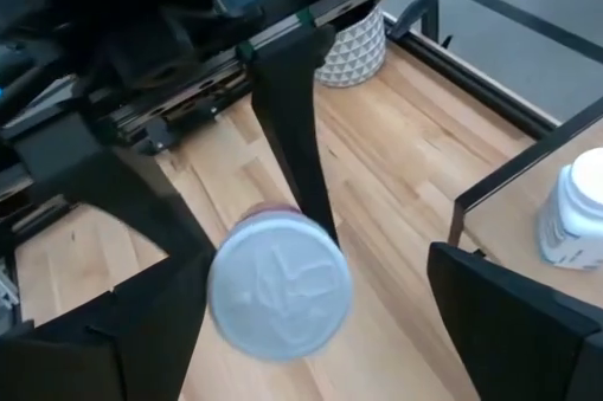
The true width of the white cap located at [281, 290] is 3.7 cm.
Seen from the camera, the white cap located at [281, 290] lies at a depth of 9.9 cm.
